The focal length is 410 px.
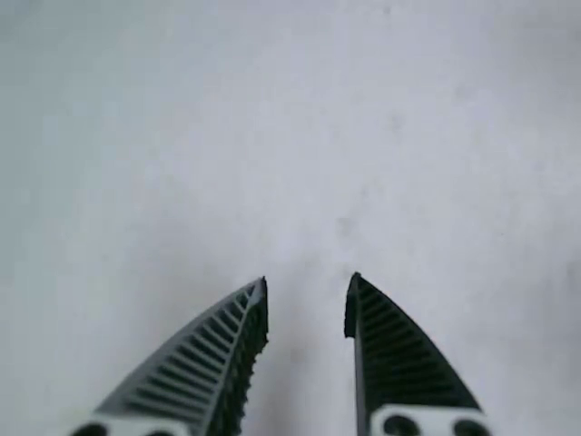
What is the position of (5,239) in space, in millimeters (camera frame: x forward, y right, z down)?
(251, -174, 13)

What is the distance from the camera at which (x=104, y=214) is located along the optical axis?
0.773 ft

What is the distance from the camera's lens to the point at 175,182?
0.231 meters

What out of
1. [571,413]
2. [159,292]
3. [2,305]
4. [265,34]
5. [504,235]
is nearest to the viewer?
[571,413]

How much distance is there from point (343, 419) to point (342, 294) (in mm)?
47

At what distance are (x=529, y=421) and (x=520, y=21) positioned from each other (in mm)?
186

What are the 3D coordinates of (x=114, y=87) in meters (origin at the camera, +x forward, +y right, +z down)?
(0.288, -0.123, -0.091)

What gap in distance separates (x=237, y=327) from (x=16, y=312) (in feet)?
0.586

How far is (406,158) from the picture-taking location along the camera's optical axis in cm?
19.3

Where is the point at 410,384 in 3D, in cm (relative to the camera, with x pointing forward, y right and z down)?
(8.6, 2.5, 3.5)

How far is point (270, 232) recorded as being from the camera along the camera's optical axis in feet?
0.645

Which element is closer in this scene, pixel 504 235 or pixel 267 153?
pixel 504 235

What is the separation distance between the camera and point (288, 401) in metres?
0.159

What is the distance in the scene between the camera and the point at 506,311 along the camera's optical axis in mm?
151

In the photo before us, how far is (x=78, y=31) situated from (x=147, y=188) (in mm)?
194

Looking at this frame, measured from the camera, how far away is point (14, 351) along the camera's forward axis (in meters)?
0.210

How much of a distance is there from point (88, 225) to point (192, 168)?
0.069 meters

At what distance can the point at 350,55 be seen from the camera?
23.3cm

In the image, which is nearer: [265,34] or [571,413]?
[571,413]

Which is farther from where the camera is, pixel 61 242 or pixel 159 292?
pixel 61 242

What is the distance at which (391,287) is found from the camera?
168mm

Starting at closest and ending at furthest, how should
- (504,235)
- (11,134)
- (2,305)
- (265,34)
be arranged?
(504,235), (2,305), (265,34), (11,134)

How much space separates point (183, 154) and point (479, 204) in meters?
0.159
